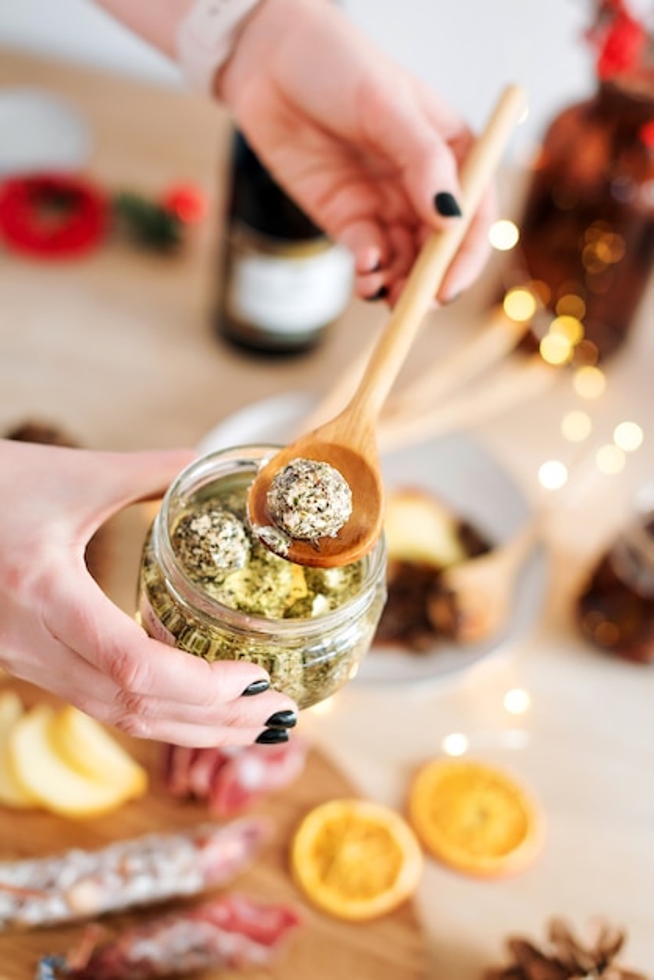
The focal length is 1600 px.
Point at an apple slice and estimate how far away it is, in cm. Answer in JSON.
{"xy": [58, 772], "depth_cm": 77.1}
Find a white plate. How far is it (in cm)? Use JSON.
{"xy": [456, 489], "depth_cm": 94.9}
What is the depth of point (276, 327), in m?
0.978
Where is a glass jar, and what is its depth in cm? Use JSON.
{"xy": [257, 590], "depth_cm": 62.4}
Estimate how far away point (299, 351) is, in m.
1.015
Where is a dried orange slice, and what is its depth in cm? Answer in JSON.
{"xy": [355, 858], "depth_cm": 77.3}
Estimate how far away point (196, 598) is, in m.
0.607
